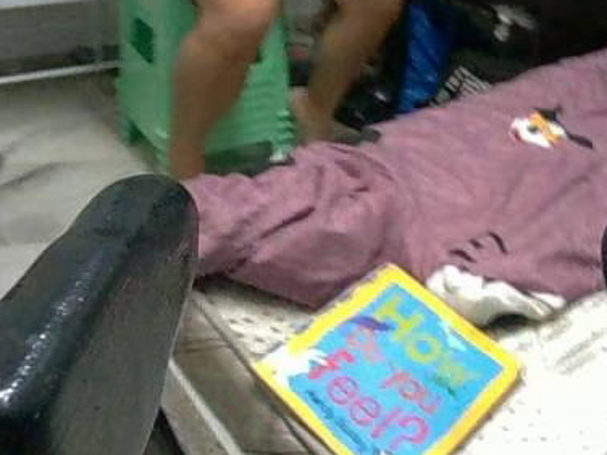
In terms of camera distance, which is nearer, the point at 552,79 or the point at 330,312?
the point at 330,312

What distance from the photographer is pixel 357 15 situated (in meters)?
1.174

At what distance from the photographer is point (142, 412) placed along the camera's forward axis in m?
0.086

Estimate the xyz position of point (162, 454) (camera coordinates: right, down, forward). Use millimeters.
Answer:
(-160, 258, 785)

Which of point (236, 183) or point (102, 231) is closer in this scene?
point (102, 231)

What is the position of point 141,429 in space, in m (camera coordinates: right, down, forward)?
(-0.020, 0.025, 0.086)

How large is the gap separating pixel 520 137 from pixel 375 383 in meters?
0.515

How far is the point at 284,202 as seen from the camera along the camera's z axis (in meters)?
0.655

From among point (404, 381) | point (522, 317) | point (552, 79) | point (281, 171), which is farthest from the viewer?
point (552, 79)

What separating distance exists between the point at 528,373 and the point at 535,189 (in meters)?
0.294

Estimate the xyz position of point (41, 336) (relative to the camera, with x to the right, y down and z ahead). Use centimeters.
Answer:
(-2.4, 1.0, 6.3)

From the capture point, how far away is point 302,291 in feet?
2.097

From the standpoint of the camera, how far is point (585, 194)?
2.643 ft

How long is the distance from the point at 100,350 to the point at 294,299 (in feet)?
1.901

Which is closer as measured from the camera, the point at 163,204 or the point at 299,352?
the point at 163,204

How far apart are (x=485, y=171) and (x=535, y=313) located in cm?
26.0

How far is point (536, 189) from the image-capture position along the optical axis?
2.655ft

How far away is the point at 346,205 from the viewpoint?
26.18 inches

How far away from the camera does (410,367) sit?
0.580 m

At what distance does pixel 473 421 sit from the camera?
542 millimetres

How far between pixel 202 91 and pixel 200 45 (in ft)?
0.279

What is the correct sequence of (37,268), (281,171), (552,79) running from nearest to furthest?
(37,268)
(281,171)
(552,79)

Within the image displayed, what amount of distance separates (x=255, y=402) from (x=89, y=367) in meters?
0.530
